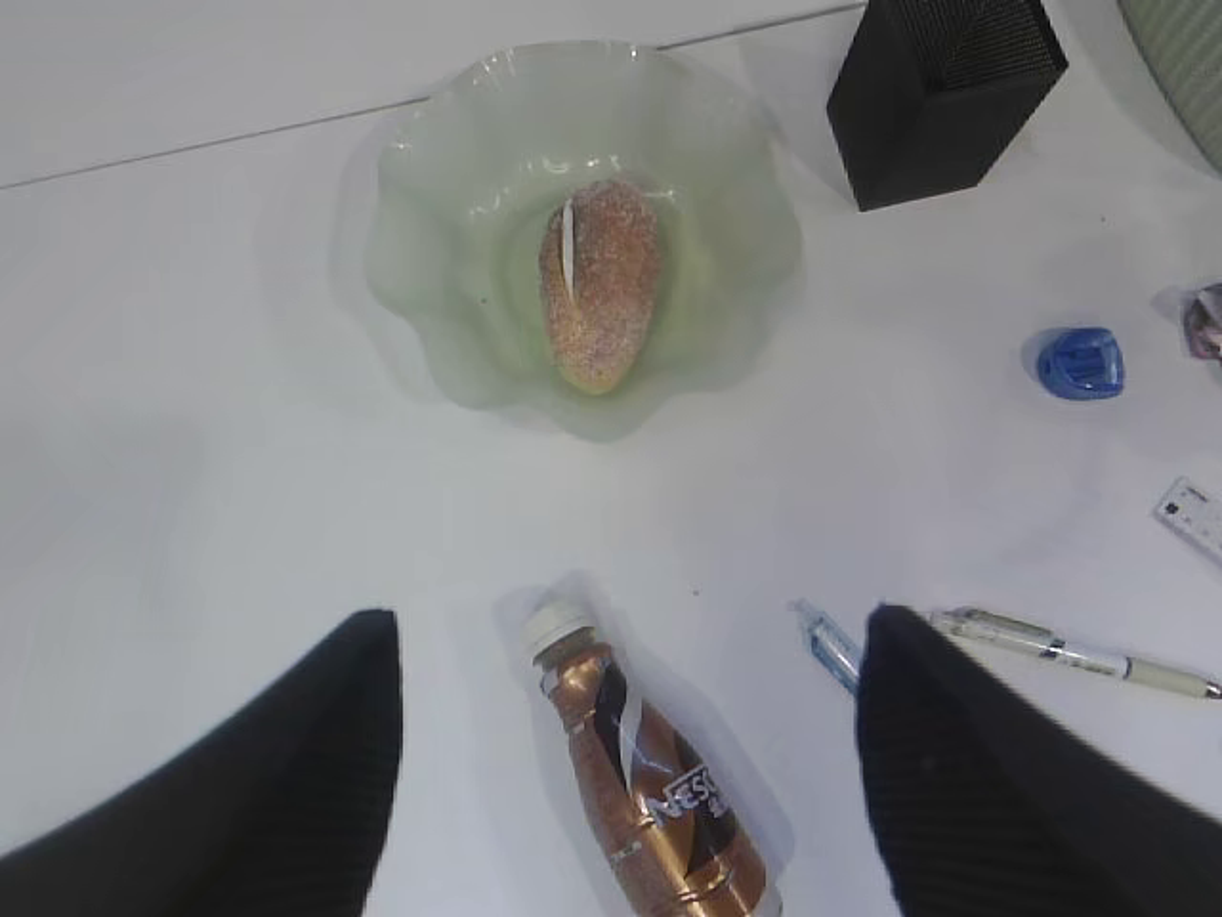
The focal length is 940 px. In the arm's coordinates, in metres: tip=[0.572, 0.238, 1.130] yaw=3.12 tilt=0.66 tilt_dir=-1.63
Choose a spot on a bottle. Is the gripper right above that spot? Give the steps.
Bottle: pixel (676, 849)
Going straight down, the gripper lands at: (596, 698)
Gap right in the image: about 0.034 m
Gap up in the image: about -0.058 m
Image right, in the arm's axes = (cos(yaw), sin(yaw)) = (cos(3.12), sin(3.12)) = (-1.000, 0.022)
Image up, in the arm's axes = (-sin(yaw), cos(yaw)) = (-0.022, -1.000)
Move = gap right * image right + gap up * image up = 0.034 * (-1.000, 0.022) + (-0.058) * (-0.022, -1.000) = (-0.033, 0.059) m
Target = tip + move = (0.572, 0.238) + (-0.033, 0.059) = (0.539, 0.297) m
Length of the move = sqrt((-0.033)^2 + 0.059^2) = 0.068 m
Lined up (within 0.02 m)? 0.068 >= 0.02, so no
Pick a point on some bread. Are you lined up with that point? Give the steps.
Bread: pixel (600, 291)
Going straight down, the gripper lands at: (596, 698)
Gap right in the image: about 0.000 m
Gap up in the image: about 0.189 m
Image right, in the arm's axes = (cos(yaw), sin(yaw)) = (cos(3.12), sin(3.12)) = (-1.000, 0.022)
Image up, in the arm's axes = (-sin(yaw), cos(yaw)) = (-0.022, -1.000)
Move = gap right * image right + gap up * image up = 0.000 * (-1.000, 0.022) + 0.189 * (-0.022, -1.000) = (-0.004, -0.189) m
Target = tip + move = (0.572, 0.238) + (-0.004, -0.189) = (0.568, 0.049) m
Length of the move = sqrt((-0.004)^2 + (-0.189)^2) = 0.189 m
Lined up (within 0.02 m)? 0.189 >= 0.02, so no
